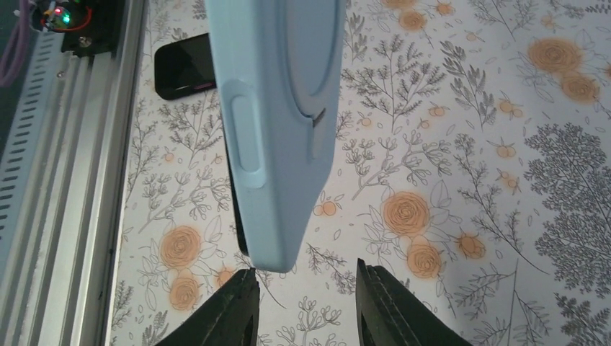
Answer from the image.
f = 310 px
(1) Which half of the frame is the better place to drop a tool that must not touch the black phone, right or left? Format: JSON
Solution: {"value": "right"}
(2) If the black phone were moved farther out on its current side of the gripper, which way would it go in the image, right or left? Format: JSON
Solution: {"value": "left"}
